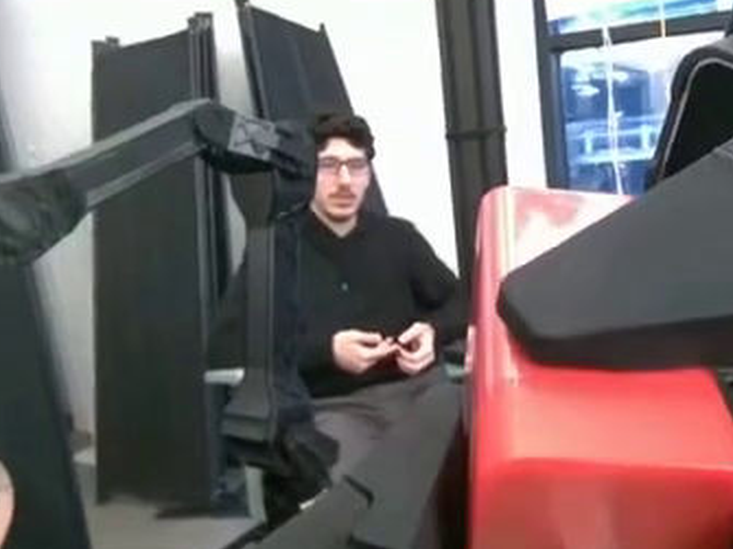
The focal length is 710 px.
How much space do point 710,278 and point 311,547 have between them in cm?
5.2

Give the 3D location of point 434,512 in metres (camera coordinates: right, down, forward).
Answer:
(0.007, 0.025, 0.072)

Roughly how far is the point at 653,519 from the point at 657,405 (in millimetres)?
12

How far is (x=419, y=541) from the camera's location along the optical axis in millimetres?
65

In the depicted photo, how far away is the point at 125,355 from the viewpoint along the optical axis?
2.56m

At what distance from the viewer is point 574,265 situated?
0.276 ft

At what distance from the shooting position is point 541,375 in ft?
0.25

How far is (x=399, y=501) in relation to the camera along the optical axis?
6.9 cm

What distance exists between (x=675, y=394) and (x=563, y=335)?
0.047 feet

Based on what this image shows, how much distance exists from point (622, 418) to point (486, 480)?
16 mm

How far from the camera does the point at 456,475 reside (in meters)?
0.08

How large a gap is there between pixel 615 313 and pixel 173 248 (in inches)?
95.31

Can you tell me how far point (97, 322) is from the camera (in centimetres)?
260.0

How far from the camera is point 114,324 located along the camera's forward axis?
8.421 ft

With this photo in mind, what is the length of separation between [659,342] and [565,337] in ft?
0.04

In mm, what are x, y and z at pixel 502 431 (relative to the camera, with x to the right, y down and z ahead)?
(14, 16, 71)

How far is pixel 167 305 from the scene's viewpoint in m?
2.46

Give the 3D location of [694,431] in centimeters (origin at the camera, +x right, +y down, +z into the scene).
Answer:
(3.4, 1.7, 6.9)
